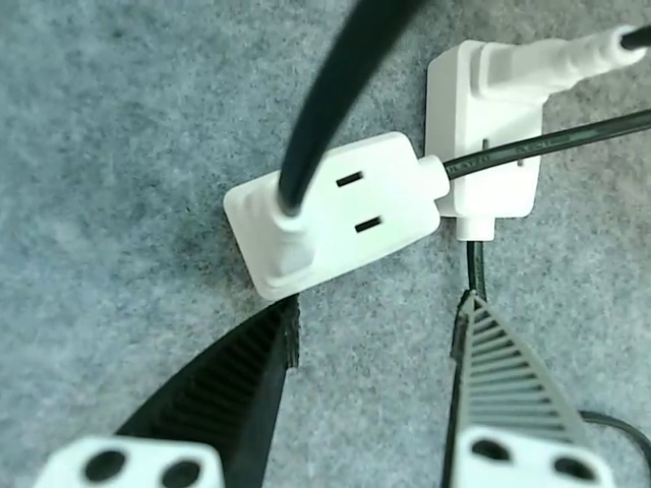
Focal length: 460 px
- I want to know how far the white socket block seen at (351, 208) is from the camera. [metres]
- About 0.112m from the camera.
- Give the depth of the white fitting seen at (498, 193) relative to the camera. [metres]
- It's about 0.134m away.
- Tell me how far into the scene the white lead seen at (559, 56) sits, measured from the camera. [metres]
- The white lead seen at (559, 56) sits about 0.105m away.
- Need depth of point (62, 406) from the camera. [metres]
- Around 0.116m.
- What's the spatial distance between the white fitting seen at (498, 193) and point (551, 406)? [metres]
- The distance is about 0.067m.
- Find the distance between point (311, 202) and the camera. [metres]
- 0.109m from the camera.
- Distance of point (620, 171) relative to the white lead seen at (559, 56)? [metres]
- Around 0.090m.
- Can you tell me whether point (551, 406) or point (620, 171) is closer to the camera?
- Closer: point (551, 406)
